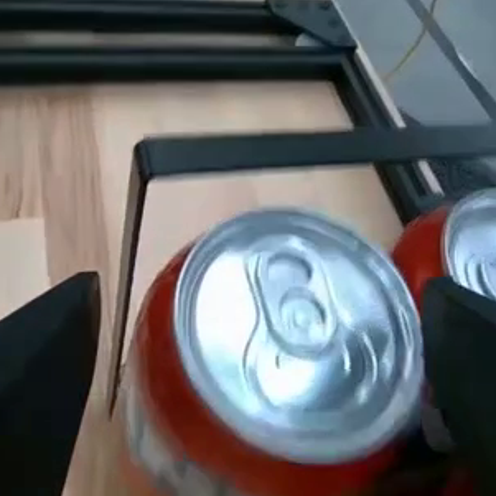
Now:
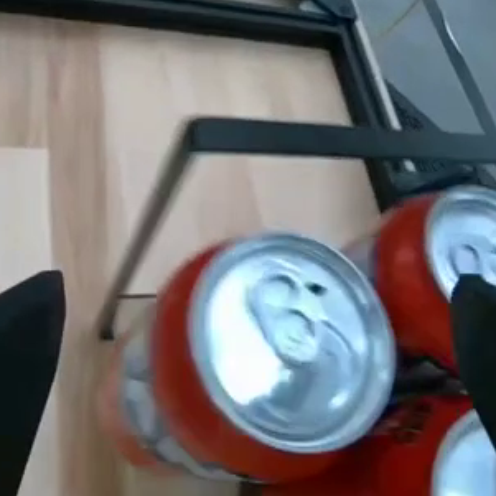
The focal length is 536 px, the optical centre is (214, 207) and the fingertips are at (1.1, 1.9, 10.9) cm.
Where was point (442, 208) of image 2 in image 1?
[461, 219]
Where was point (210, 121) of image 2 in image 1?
[169, 141]
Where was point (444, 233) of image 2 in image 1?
[468, 248]
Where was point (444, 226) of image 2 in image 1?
[467, 241]
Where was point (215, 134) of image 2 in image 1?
[176, 154]
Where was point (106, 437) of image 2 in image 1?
out of view
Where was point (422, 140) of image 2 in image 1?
[429, 139]
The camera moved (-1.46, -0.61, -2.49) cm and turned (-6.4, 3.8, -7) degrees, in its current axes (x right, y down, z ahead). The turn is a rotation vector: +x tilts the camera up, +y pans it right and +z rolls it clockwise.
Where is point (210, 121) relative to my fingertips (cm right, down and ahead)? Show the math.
Match in image 1: (169, 141)
Lens distortion: small
Corrected for the turn = (169, 141) rotated by (6.4, -3.8, 7) degrees = (144, 71)
Disparity in x = 144 - 210 = -66 px
Pixels from centre = 144 - 214 = -70 px
Depth = (focal length × move right - pixels from centre × move ahead) / disparity = (536 × (-1.46) - (-70) × (-2.49)) / (-66) = (-782.56 - 174.3) / (-66) = -956.86 / (-66) = 14.5 cm
Right of the camera = (x - centre x) × depth / focal length = (210 - 214) × 14.5 / 536 = -0.1 cm
Down from the camera = (y - centre y) × depth / focal length = (121 - 207) × 14.5 / 536 = -2.3 cm
Offset = (right, down, depth) - fingertips = (-0.1, -2.3, 14.5) - (1.1, 1.9, 10.9) = (-1.2, -4.2, 3.6) cm
Would closing now pinch that exact spot? no
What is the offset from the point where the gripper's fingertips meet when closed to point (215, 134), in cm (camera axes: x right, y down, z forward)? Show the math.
Match in image 1: (176, 154)
Lens distortion: small
Corrected for the turn = (176, 154) rotated by (6.4, -3.8, 7) degrees = (150, 86)
Disparity in x = 150 - 215 = -65 px
Pixels from centre = 150 - 214 = -64 px
Depth = (focal length × move right - pixels from centre × move ahead) / disparity = (536 × (-1.46) - (-64) × (-2.49)) / (-65) = (-782.56 - 159.36) / (-65) = -941.92 / (-65) = 14.5 cm
Right of the camera = (x - centre x) × depth / focal length = (215 - 214) × 14.5 / 536 = 0.0 cm
Down from the camera = (y - centre y) × depth / focal length = (134 - 207) × 14.5 / 536 = -2.0 cm
Offset = (right, down, depth) - fingertips = (0.0, -2.0, 14.5) - (1.1, 1.9, 10.9) = (-1.1, -3.9, 3.6) cm
Would closing now pinch that exact spot? no
